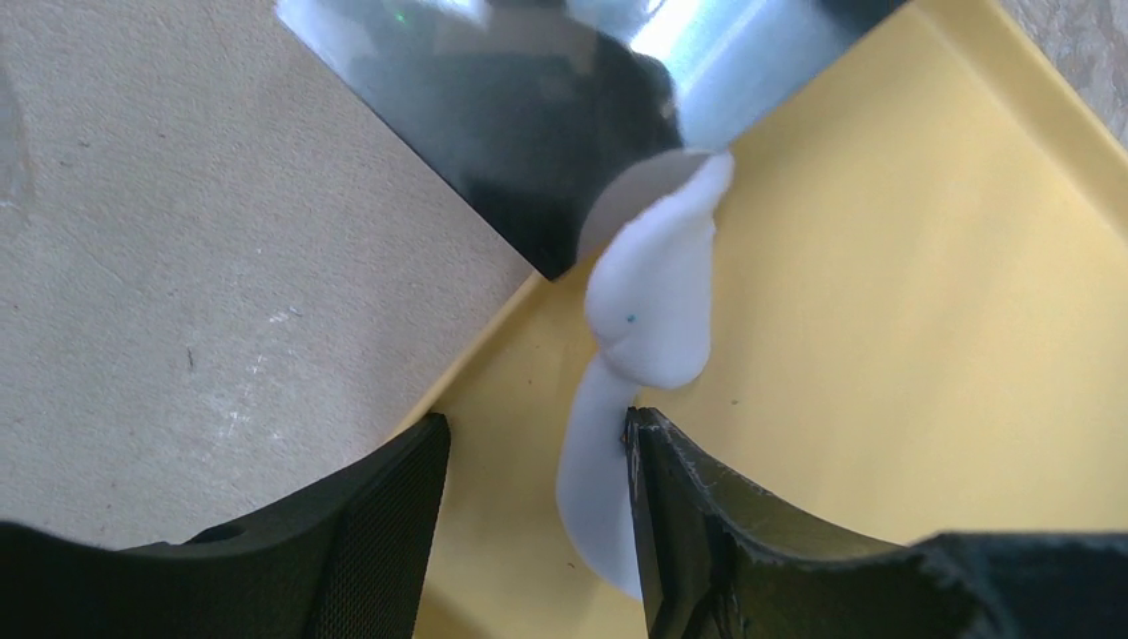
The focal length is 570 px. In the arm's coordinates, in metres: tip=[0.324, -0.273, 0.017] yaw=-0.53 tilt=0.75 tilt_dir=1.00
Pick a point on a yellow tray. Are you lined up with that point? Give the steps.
Yellow tray: at (910, 389)
Where the gripper would land if lowered straight down: (542, 411)
Gap right in the image ≈ 0.106 m
Gap up in the image ≈ 0.005 m
Image right, in the arm's axes = (cos(yaw), sin(yaw)) = (cos(-0.53), sin(-0.53)) = (0.863, -0.506)
Image up, in the arm's axes = (-sin(yaw), cos(yaw)) = (0.506, 0.863)
Move = gap right · image right + gap up · image up = 0.106 · (0.863, -0.506) + 0.005 · (0.506, 0.863) = (0.094, -0.049) m
New position = tip + move = (0.324, -0.273) + (0.094, -0.049) = (0.418, -0.322) m
Distance to move = √(0.094² + (-0.049)²) = 0.106 m
Lined up (within 0.02 m)? 0.106 ≥ 0.02, so no
